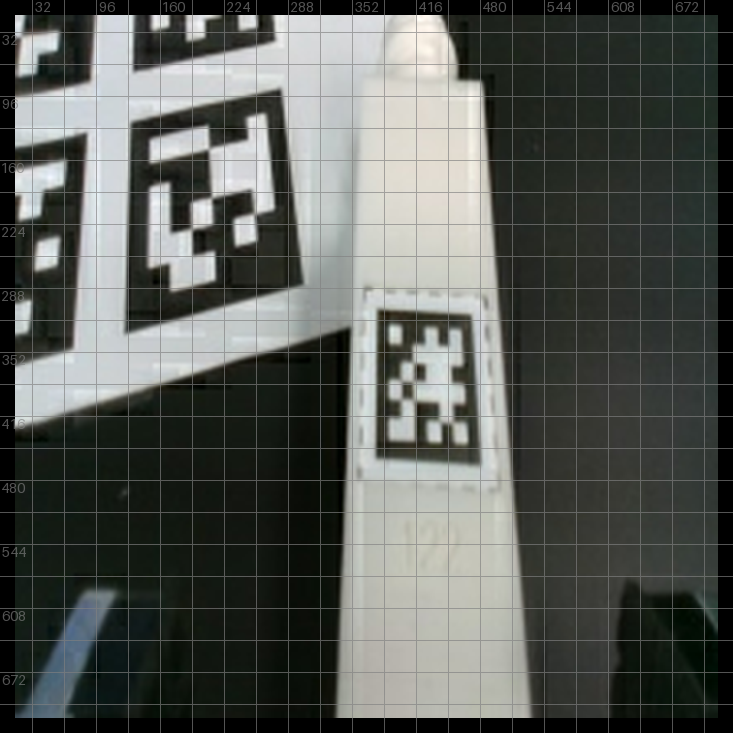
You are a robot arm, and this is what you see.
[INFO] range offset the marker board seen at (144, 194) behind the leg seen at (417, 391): 5.7 centimeters.
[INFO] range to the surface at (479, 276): 11.2 centimeters.
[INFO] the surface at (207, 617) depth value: 11.7 centimeters.
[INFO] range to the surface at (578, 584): 12.0 centimeters.
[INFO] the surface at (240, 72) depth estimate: 17.7 centimeters.
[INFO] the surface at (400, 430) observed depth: 9.9 centimeters.
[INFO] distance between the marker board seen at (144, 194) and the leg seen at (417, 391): 10.1 centimeters.
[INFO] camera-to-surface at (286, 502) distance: 12.6 centimeters.
